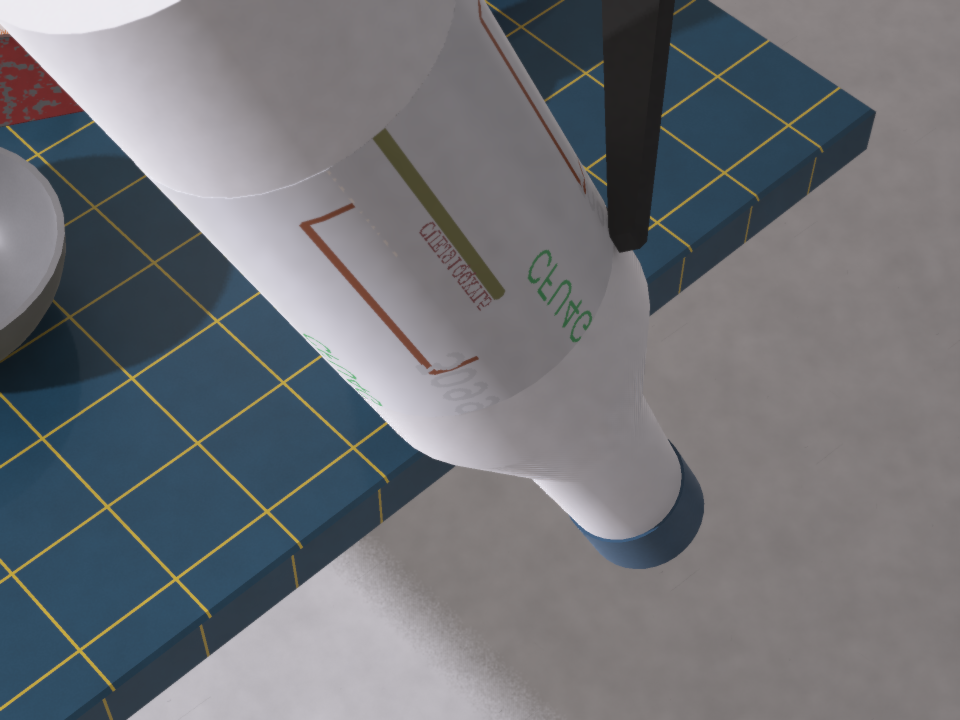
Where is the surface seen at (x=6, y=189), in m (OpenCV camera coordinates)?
(-0.206, -0.074, 0.759)

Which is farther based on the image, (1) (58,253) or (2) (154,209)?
(2) (154,209)

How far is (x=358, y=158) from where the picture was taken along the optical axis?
25.5 centimetres

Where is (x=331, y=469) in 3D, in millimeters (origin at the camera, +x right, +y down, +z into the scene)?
(-60, 44, 708)

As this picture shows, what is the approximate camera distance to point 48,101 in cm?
83.5

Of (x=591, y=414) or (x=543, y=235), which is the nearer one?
(x=543, y=235)

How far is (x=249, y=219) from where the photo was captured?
264 millimetres

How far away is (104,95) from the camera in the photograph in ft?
0.789

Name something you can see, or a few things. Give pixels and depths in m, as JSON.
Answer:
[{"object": "bottle", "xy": [400, 227], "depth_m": 0.269}]

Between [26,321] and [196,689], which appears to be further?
[196,689]

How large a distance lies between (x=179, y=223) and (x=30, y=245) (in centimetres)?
6.8

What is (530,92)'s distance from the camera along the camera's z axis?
11.38 inches

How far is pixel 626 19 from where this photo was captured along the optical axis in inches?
13.43

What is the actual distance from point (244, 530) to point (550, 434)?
0.381m

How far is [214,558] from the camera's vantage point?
26.87 inches

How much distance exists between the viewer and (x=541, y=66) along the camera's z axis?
2.793 feet

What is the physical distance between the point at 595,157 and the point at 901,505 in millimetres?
838

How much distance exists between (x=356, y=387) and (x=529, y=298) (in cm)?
4.3
